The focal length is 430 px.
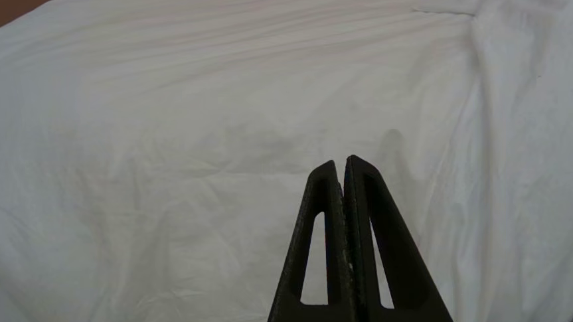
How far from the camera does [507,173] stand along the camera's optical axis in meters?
0.38

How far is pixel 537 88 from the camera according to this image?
40.2cm

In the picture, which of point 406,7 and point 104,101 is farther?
point 406,7

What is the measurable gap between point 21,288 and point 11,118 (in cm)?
21.1

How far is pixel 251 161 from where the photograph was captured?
46.1 centimetres

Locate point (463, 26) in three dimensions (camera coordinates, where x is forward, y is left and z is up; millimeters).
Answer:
(618, -256, 194)

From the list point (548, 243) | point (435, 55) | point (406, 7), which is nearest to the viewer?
point (548, 243)

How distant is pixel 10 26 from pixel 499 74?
2.575 ft

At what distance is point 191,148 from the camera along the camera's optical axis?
476mm

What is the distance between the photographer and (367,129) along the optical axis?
0.44 metres

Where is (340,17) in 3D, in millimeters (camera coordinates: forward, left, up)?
(749, -95, 246)

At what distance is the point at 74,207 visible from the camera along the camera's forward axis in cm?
49.8

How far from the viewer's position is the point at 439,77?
1.547ft

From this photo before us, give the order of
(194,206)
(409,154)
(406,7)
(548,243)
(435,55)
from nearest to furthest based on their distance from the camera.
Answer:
(548,243) < (409,154) < (194,206) < (435,55) < (406,7)

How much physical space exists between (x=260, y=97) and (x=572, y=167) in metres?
0.32

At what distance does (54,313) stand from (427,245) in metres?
0.43

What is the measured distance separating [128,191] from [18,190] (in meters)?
0.15

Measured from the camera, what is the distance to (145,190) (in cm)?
47.7

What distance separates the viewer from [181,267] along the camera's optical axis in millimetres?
460

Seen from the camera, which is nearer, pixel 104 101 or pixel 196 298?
pixel 196 298

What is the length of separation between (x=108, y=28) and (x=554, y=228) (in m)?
0.71

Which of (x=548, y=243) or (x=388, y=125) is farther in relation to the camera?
(x=388, y=125)

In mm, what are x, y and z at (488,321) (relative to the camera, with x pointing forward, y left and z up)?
(364, -181, -143)
